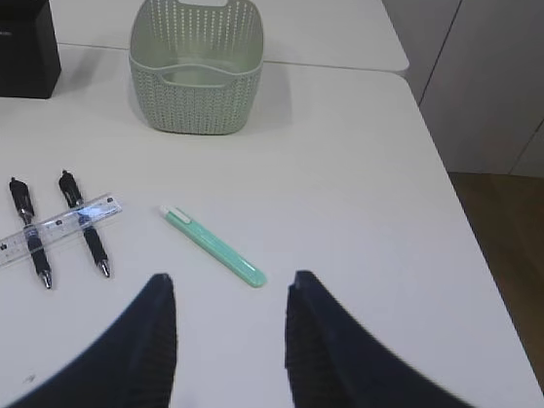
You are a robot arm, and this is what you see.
* **forward distance from the jaw tips along the gripper's axis to the mint-green pen located at (x=213, y=246):** 28.0 centimetres.
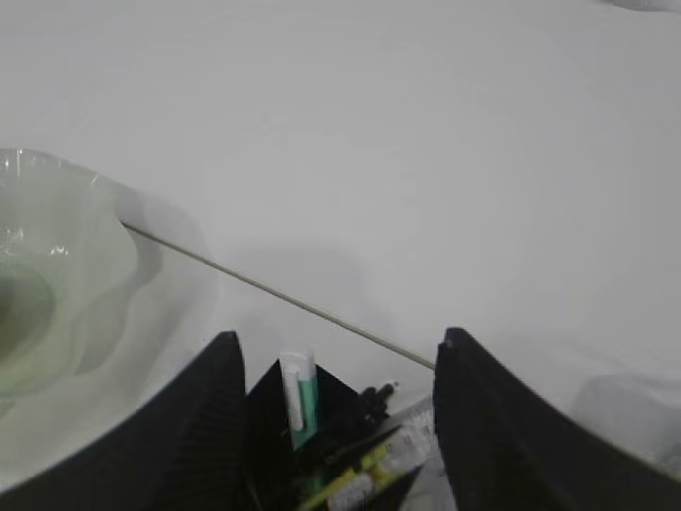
* **forward distance from the jaw tips along the gripper's axis to the white-green knife located at (x=299, y=393):** 7.7 centimetres.
